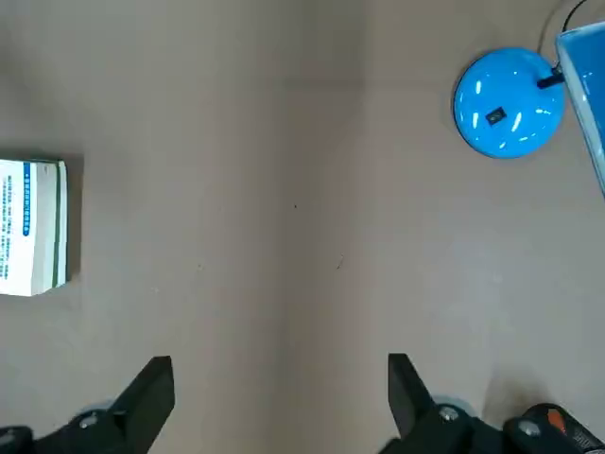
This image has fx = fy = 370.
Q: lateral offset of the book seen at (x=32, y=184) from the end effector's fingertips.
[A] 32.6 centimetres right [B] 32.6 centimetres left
B

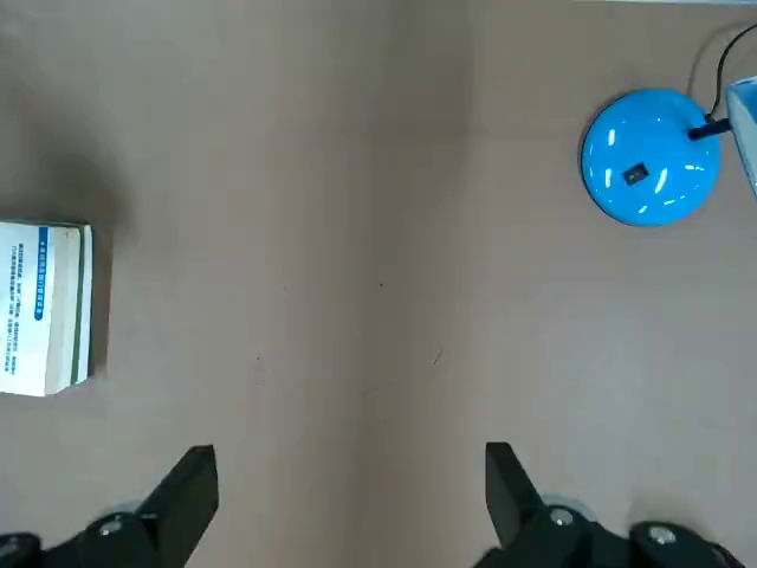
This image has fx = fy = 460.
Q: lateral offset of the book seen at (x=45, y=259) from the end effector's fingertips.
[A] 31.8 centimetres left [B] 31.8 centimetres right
A

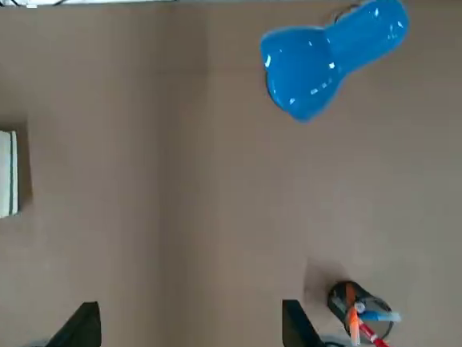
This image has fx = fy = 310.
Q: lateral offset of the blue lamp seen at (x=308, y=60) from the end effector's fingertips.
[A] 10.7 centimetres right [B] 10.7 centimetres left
A

